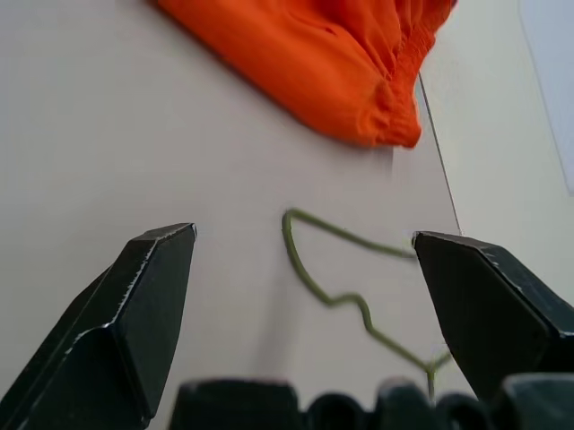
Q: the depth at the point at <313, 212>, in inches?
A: 7.7 inches
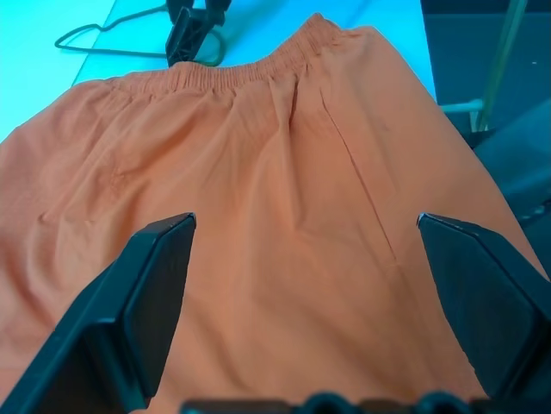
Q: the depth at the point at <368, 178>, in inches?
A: 8.0 inches
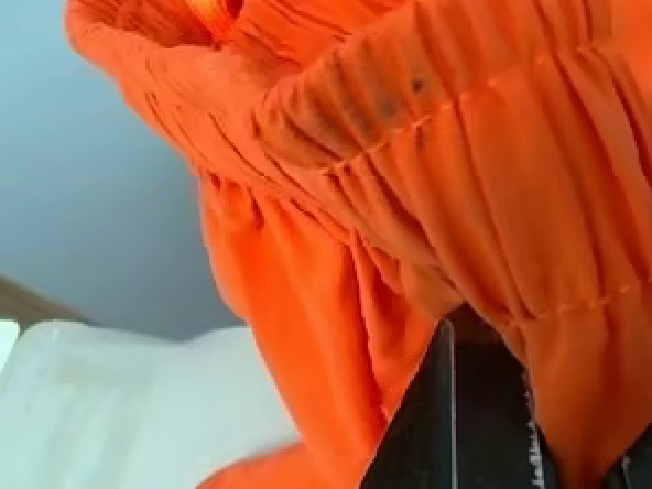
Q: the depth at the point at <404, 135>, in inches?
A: 2.5 inches
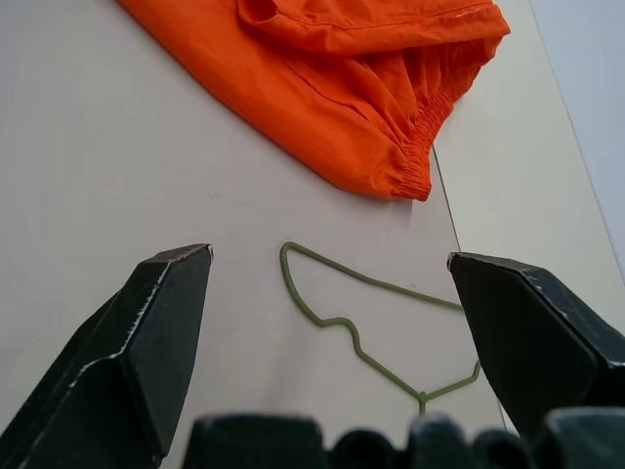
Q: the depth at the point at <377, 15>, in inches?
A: 11.1 inches
